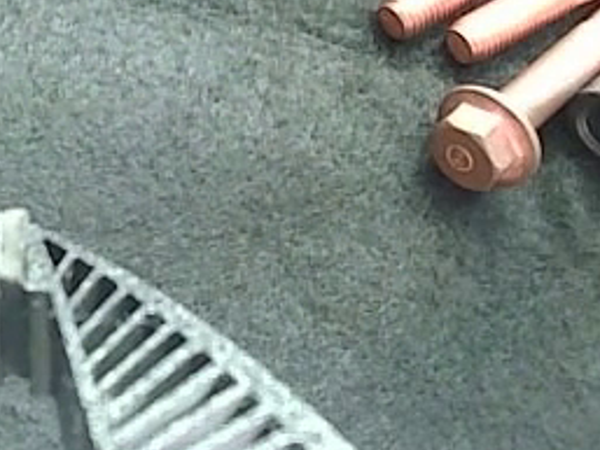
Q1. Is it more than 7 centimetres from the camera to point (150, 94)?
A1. Yes.

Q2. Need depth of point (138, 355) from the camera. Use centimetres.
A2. Roughly 10.9 centimetres.

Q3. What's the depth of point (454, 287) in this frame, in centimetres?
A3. Roughly 19.5 centimetres.

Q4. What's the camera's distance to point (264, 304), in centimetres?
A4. Roughly 18.1 centimetres.

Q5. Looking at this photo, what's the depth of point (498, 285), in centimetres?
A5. Roughly 19.9 centimetres.

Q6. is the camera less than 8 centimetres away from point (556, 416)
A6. No.

